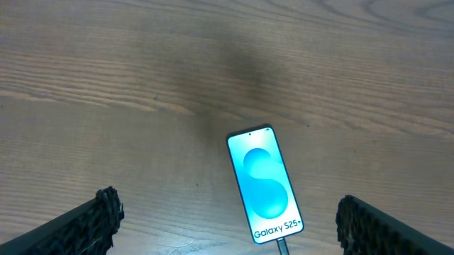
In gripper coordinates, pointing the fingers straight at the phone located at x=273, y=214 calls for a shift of 6.3 cm right and 18.0 cm down.
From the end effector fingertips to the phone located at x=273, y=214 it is 25.3 cm.
